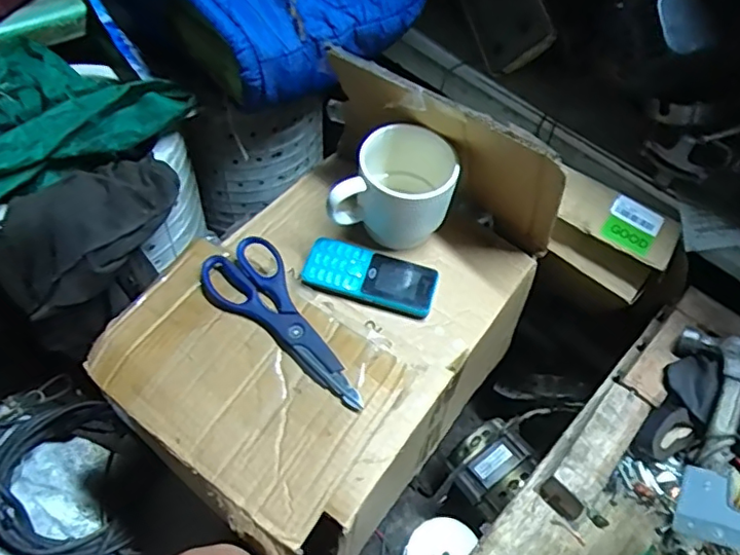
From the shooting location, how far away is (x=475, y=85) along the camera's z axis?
73.3 centimetres

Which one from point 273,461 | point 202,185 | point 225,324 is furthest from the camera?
point 202,185

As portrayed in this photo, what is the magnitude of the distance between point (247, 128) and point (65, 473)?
1.583 feet

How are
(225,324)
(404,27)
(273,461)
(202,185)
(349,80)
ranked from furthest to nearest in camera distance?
(202,185) → (404,27) → (349,80) → (225,324) → (273,461)

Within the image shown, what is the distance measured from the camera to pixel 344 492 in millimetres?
476

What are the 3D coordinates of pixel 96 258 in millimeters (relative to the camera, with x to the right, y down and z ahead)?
(-291, -20, 631)

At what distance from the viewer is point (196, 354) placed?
1.777 ft

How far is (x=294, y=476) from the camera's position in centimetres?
48.4

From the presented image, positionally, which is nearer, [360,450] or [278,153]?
[360,450]

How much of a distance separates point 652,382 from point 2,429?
2.355ft

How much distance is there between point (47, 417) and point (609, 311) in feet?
2.492

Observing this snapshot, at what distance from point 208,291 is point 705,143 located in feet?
1.667

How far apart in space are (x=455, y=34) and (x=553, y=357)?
48.0cm

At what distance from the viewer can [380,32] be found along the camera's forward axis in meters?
0.664

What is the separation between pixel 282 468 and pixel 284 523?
0.042 meters

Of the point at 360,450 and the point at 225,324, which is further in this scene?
the point at 225,324

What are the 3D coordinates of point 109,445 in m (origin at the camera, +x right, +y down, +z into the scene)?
(-0.340, 0.219, 0.776)

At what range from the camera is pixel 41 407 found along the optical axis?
0.732m

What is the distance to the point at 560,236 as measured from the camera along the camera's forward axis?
638mm

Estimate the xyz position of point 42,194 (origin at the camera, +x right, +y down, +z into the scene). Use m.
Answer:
(-0.350, -0.088, 0.635)

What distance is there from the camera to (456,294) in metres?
0.590

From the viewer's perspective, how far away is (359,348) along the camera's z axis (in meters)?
0.521

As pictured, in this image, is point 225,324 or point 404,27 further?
point 404,27
